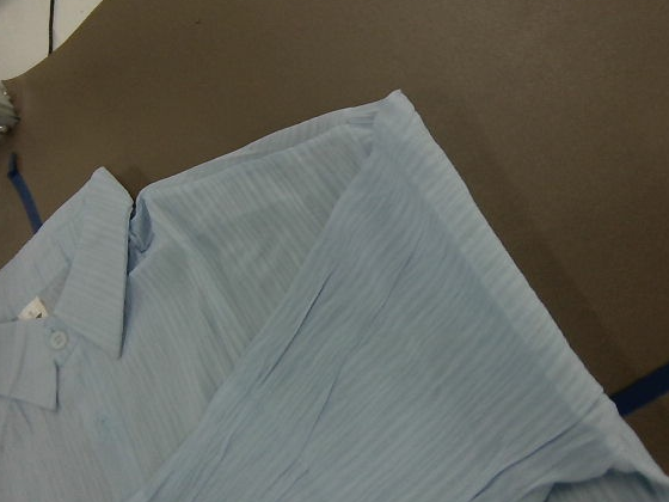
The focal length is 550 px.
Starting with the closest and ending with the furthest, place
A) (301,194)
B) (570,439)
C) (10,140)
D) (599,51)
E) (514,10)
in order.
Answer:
(570,439), (599,51), (514,10), (301,194), (10,140)

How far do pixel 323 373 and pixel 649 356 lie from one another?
0.511ft

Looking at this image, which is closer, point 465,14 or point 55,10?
point 465,14

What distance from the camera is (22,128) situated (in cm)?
42.7

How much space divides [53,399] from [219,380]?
13.8cm

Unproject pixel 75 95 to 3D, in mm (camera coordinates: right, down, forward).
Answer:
(-188, -114, 407)

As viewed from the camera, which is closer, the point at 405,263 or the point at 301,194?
the point at 405,263

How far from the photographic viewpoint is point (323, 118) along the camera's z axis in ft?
1.04

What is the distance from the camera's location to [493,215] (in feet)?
0.89

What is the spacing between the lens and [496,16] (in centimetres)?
28.0

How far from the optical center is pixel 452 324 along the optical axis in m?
0.26

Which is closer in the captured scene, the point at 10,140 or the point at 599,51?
the point at 599,51

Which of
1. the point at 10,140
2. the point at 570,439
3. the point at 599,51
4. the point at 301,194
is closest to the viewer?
the point at 570,439

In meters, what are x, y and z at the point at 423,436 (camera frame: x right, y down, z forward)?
(0.043, 0.090, 0.266)

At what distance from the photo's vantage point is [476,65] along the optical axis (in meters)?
0.28

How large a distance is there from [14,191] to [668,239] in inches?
17.03

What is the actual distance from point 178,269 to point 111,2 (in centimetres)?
20.9

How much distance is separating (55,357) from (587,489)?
0.34m

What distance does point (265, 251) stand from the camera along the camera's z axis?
1.057 feet

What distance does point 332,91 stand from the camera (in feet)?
1.04

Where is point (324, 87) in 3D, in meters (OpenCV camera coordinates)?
(-0.006, -0.095, 0.320)

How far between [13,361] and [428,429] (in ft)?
1.01

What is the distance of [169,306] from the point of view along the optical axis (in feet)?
1.15
